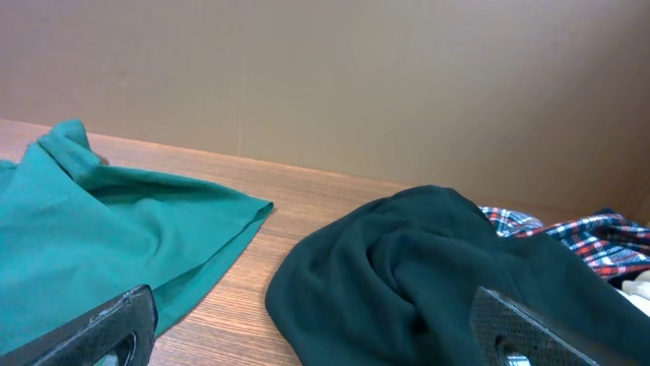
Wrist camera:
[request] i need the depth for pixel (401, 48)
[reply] Around 52.1 cm.
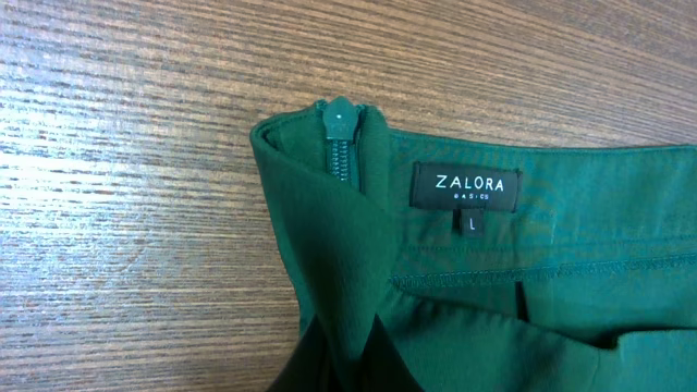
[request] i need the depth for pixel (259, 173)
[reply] Around 10.5 cm.
